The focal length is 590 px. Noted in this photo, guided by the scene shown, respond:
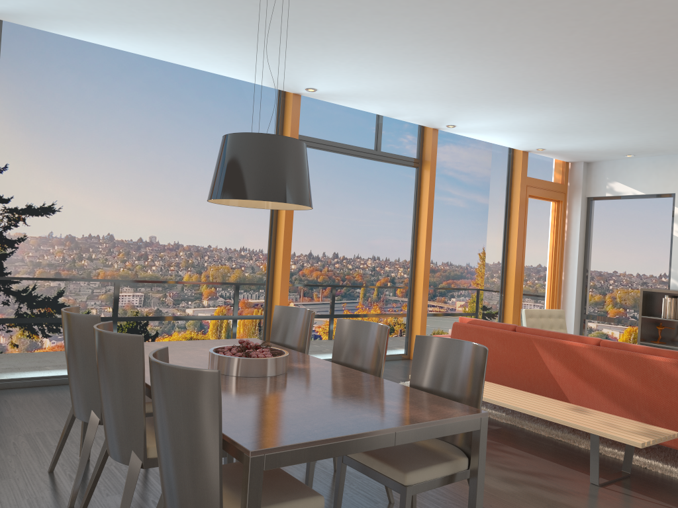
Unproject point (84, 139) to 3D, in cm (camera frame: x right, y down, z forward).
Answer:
(-239, -102, 551)

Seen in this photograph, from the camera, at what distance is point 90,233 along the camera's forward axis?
556cm

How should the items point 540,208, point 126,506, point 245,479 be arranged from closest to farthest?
point 245,479
point 126,506
point 540,208

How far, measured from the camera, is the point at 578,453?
4.35m

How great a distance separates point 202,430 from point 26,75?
4.58 m

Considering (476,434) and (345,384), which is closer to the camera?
(476,434)

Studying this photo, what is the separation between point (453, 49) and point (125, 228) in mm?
3489

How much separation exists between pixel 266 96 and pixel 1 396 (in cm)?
396

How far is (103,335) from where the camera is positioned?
8.36 feet

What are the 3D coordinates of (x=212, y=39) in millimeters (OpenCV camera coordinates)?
(-1087, -1807, 5058)

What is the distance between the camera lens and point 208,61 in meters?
5.68

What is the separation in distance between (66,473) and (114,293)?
2.54 metres

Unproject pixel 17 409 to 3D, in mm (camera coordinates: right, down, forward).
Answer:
(-2508, 1252, 4581)

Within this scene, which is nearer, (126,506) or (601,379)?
(126,506)

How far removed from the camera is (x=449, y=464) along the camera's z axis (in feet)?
8.48

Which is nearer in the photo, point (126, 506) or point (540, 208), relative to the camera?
point (126, 506)

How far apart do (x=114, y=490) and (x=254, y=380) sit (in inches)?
42.4

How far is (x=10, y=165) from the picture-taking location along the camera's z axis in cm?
515

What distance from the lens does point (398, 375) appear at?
6.84m

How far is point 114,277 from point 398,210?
377 centimetres

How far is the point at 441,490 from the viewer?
3487 millimetres

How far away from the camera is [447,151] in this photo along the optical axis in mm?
8378

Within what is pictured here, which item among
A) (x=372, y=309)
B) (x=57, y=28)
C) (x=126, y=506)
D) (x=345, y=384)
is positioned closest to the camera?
(x=126, y=506)
